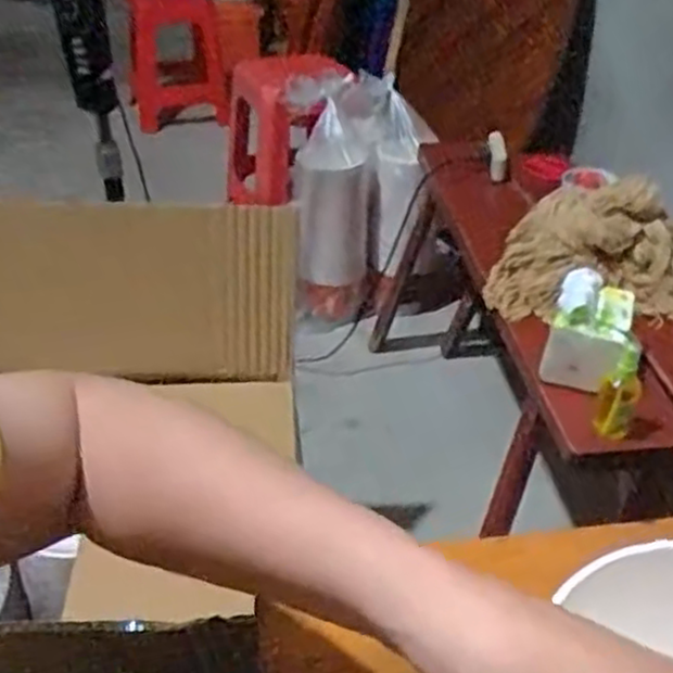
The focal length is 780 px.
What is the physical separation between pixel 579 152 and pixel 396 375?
2.028ft

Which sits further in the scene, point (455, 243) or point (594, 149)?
point (455, 243)

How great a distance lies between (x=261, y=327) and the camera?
1005 mm

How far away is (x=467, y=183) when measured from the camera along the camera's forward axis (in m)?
1.546

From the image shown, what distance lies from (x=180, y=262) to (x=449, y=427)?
0.950 metres

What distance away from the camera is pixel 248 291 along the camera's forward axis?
970 mm

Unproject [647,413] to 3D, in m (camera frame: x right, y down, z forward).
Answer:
(0.353, 0.087, 0.868)

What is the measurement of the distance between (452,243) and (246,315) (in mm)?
813

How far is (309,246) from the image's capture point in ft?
5.924

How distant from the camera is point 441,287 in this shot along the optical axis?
1.799 metres

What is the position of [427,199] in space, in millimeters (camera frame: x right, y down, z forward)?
(186, -282, 1592)

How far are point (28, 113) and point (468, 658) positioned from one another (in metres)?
1.174

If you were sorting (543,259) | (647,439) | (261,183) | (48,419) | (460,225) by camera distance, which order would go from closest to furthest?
(48,419)
(647,439)
(543,259)
(460,225)
(261,183)

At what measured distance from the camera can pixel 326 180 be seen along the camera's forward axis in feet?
5.533

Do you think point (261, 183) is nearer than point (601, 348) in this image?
No

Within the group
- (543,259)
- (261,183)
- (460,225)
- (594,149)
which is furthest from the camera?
(261,183)

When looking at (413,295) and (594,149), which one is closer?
(594,149)

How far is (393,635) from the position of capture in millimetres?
244

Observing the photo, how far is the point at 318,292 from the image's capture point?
6.099 ft

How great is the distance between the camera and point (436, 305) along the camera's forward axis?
186.0 cm

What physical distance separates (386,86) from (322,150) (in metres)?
0.236

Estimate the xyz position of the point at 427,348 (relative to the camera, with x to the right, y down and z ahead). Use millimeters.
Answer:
(210, 29, 1794)

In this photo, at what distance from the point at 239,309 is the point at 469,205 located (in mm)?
764
